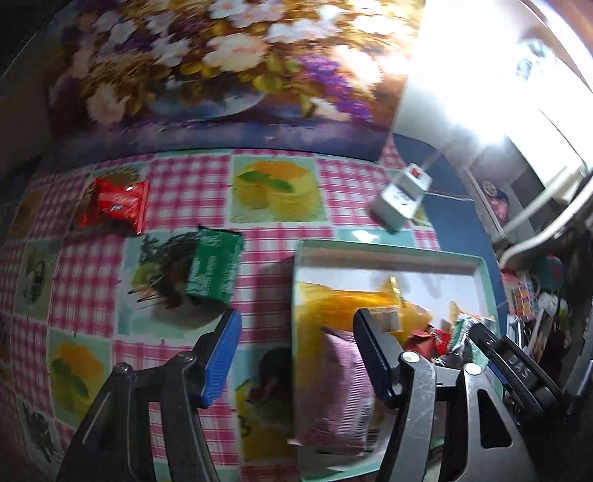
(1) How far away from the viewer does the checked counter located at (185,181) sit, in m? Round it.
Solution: The depth is 0.26 m.
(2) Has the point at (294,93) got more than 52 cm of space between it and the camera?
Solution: No.
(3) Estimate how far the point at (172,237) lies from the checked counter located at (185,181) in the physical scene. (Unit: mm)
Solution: It's about 83 mm.
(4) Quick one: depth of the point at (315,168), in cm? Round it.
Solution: The camera is 30 cm from the point at (315,168).
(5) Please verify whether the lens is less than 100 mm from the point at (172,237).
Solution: No.
